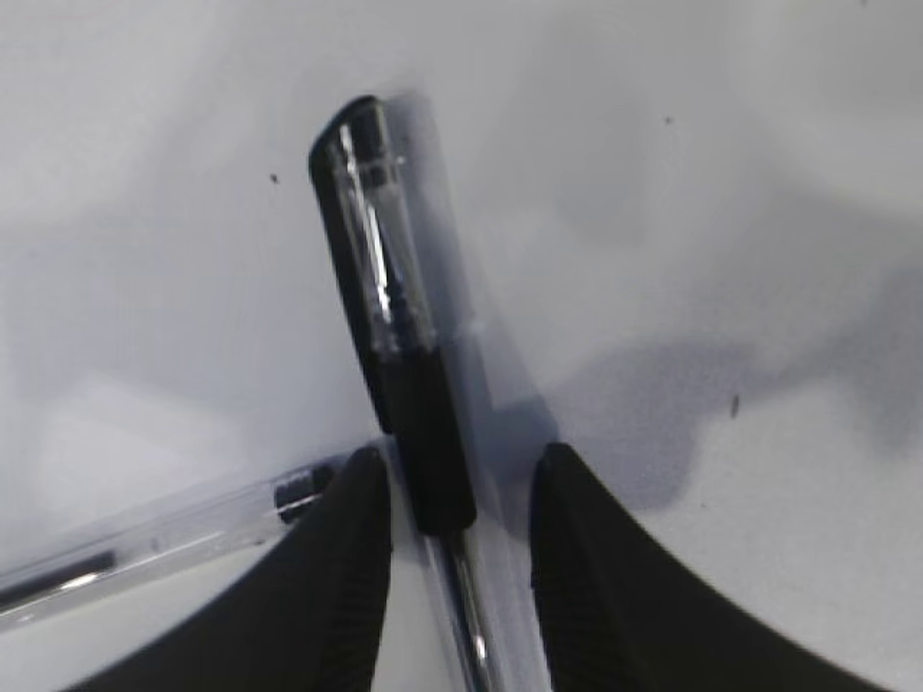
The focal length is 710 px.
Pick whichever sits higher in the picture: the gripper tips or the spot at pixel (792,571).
the gripper tips
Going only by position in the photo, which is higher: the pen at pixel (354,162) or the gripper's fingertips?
the pen at pixel (354,162)
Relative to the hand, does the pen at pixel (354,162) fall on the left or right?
left
